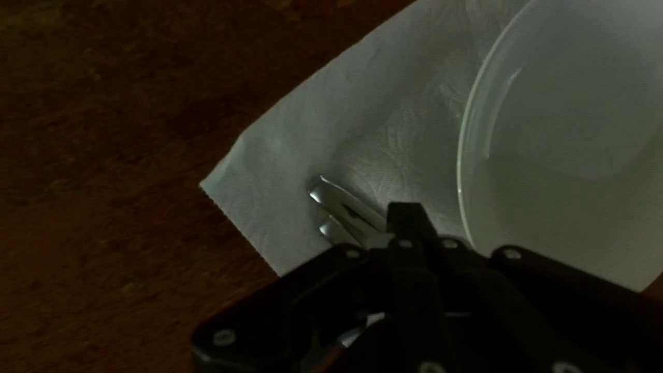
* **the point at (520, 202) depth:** 256mm
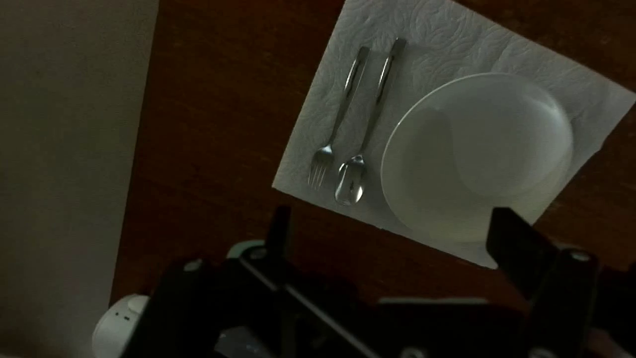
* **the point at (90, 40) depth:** 1108mm
